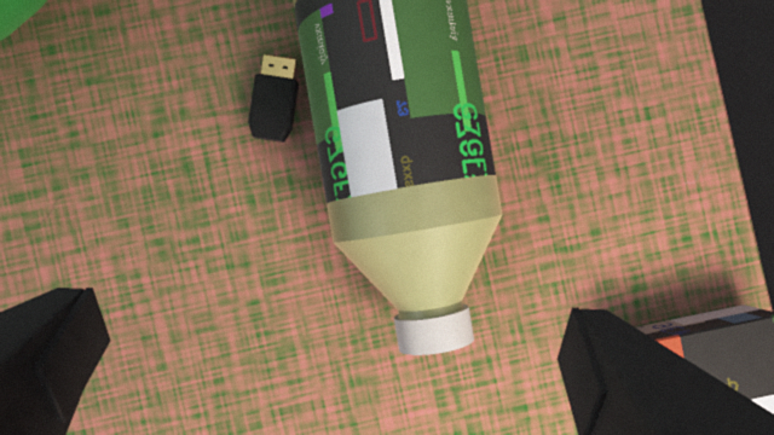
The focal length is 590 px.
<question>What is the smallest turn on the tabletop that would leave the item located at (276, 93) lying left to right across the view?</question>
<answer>approximately 82°</answer>
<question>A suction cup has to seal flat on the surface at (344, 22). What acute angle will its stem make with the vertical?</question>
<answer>approximately 28°</answer>
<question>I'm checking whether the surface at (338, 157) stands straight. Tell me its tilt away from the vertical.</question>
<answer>approximately 40°</answer>
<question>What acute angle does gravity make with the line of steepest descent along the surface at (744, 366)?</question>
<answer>approximately 90°</answer>
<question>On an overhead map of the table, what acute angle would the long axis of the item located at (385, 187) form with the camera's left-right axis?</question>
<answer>approximately 81°</answer>
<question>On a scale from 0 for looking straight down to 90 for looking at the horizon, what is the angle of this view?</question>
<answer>approximately 2°</answer>
